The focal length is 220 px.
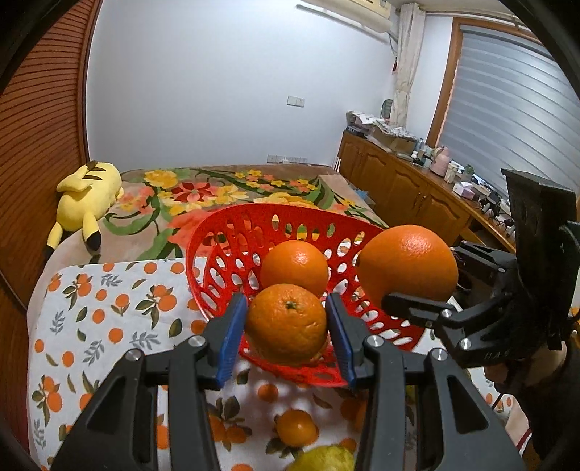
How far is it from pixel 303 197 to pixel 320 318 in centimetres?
107.1

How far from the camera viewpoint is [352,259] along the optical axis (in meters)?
0.298

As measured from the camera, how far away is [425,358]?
66 millimetres

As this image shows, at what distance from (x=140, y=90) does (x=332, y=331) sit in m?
2.071

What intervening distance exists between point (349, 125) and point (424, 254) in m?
2.285

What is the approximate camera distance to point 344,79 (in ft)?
5.581

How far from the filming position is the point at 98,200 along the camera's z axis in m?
0.585

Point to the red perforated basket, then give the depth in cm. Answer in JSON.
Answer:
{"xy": [232, 232], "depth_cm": 25.6}

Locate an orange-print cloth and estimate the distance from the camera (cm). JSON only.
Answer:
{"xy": [109, 312], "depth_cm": 19.7}

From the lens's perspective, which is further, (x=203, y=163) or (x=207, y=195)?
(x=203, y=163)

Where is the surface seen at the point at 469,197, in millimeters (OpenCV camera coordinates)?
(1216, -291, 1111)

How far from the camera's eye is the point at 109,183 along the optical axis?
675 millimetres

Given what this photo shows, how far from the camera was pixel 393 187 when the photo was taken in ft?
5.152

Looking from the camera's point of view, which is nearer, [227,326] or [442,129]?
[227,326]

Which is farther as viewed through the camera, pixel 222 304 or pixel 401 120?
pixel 401 120

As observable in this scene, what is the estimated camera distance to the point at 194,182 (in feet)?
3.455

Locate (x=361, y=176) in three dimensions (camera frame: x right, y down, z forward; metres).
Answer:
(0.677, -0.590, 1.925)

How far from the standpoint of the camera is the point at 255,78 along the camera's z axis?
4.906ft

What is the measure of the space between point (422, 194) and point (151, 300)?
160.1 centimetres
